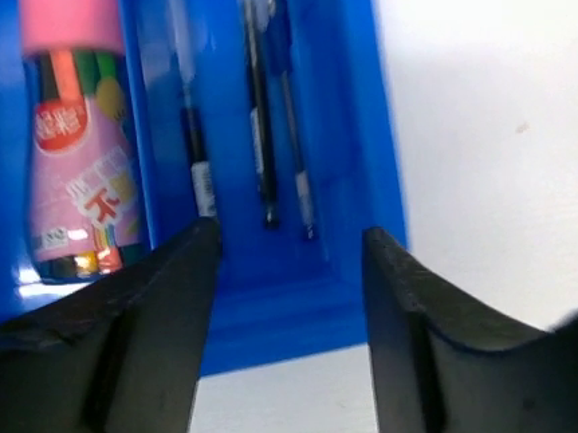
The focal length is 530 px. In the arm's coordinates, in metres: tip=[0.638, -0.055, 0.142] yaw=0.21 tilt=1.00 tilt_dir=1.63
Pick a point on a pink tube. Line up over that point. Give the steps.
Pink tube: at (74, 130)
Going straight down, the gripper lands at: (246, 231)
Offset right in the picture ≈ -0.073 m
Offset up in the picture ≈ 0.039 m
Picture right, in the arm's axes = (cos(yaw), sin(yaw)) = (cos(0.21), sin(0.21)) = (0.978, 0.208)
Picture up, in the arm's axes = (-sin(yaw), cos(yaw)) = (-0.208, 0.978)
Move = offset right * picture right + offset up * picture up = -0.073 * (0.978, 0.208) + 0.039 * (-0.208, 0.978) = (-0.080, 0.023) m
New position = tip + move = (0.638, -0.055) + (-0.080, 0.023) = (0.558, -0.032) m
Length of the move = sqrt((-0.080)^2 + 0.023^2) = 0.083 m
Lined up already (within 0.02 m)? 0.083 >= 0.02, so no
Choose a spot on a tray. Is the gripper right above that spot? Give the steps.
Tray: at (342, 103)
Going straight down, the gripper lands at: (246, 231)
Offset right in the picture ≈ 0.031 m
Offset up in the picture ≈ 0.051 m
Picture right, in the arm's axes = (cos(yaw), sin(yaw)) = (cos(0.21), sin(0.21)) = (0.978, 0.208)
Picture up, in the arm's axes = (-sin(yaw), cos(yaw)) = (-0.208, 0.978)
Move = offset right * picture right + offset up * picture up = 0.031 * (0.978, 0.208) + 0.051 * (-0.208, 0.978) = (0.020, 0.056) m
New position = tip + move = (0.638, -0.055) + (0.020, 0.056) = (0.658, 0.001) m
Length of the move = sqrt(0.020^2 + 0.056^2) = 0.059 m
Lined up (within 0.02 m)? 0.059 >= 0.02, so no
